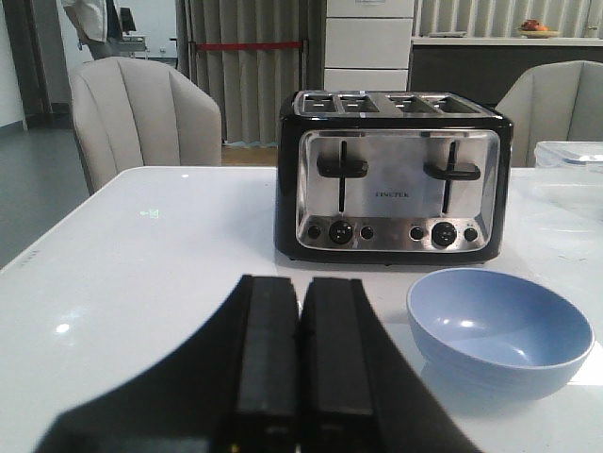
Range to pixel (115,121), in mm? 1493 mm.
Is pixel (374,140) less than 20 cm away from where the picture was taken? No.
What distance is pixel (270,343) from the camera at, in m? 0.088 m.
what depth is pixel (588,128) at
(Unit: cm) 156.0 cm.
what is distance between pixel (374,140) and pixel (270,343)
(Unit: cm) 41.7 cm.
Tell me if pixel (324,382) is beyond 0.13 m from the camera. No.
